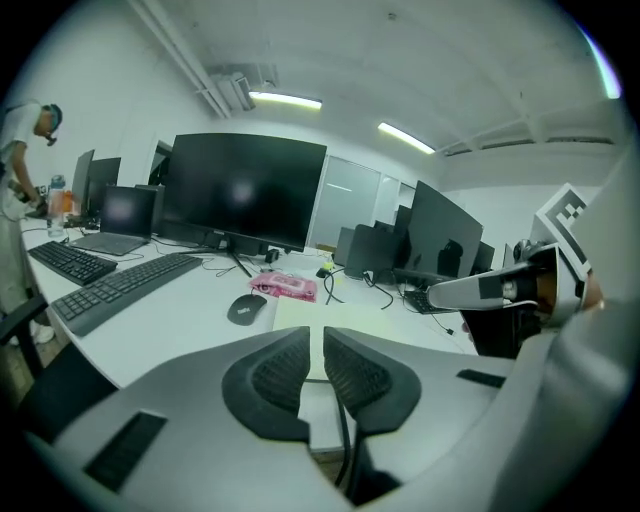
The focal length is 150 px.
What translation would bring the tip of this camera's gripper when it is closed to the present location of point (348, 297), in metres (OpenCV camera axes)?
(0.093, 0.098, 0.388)

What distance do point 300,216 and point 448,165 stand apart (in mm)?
5204

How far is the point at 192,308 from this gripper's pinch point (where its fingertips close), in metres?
0.310

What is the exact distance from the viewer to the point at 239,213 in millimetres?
480

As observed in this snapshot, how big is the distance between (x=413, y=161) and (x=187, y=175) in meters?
4.655

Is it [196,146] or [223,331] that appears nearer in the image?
[223,331]

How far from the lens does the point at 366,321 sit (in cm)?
34.9

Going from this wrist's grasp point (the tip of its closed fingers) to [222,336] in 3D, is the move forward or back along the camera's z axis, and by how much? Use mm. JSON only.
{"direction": "forward", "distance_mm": 104}

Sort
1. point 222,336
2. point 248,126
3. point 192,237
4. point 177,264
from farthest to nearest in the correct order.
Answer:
point 248,126
point 192,237
point 177,264
point 222,336

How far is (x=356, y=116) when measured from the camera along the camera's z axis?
109.93 inches

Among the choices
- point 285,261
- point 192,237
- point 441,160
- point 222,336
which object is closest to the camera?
point 222,336

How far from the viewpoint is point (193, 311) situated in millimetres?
244

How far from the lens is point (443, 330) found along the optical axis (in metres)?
0.373

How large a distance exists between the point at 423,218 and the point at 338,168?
10.127 ft

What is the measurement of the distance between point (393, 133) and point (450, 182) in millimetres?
2289

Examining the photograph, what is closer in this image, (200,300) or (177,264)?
(200,300)

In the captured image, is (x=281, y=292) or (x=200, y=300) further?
(x=281, y=292)

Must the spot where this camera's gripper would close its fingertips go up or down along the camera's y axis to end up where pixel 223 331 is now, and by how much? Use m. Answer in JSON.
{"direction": "down", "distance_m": 0.086}

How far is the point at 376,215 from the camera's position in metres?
3.435

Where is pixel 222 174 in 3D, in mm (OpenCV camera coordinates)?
(-336, -276, 444)

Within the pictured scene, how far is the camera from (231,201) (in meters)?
0.469

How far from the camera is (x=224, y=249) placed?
23.16 inches

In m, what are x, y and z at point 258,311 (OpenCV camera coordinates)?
(-0.134, 0.130, 0.312)

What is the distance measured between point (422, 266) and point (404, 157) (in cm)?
403.8

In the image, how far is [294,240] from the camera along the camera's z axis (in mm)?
513

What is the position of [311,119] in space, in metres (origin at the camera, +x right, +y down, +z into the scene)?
(-0.157, -2.960, 2.708)

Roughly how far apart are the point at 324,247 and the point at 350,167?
1.965m
